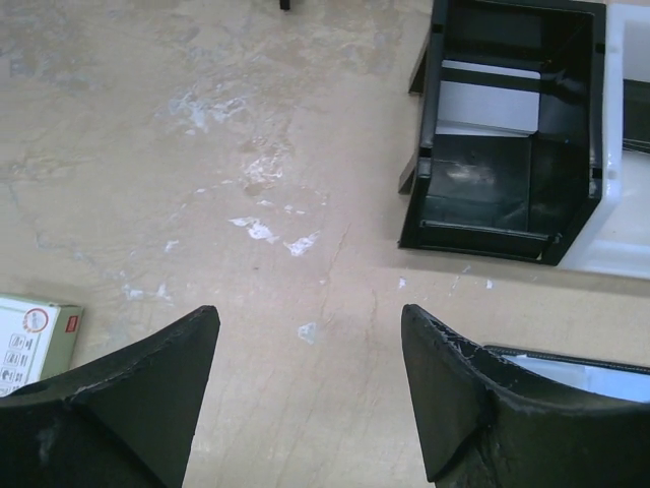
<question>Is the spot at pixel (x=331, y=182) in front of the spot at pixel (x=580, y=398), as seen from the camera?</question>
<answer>no</answer>
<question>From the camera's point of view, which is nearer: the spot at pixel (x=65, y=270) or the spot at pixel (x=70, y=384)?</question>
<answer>spot at pixel (x=70, y=384)</answer>
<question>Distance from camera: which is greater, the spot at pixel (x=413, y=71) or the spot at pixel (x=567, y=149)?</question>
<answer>spot at pixel (x=413, y=71)</answer>
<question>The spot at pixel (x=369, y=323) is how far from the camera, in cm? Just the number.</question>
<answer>31.6</answer>
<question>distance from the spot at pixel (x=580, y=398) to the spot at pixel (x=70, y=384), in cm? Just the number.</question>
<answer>9.3</answer>
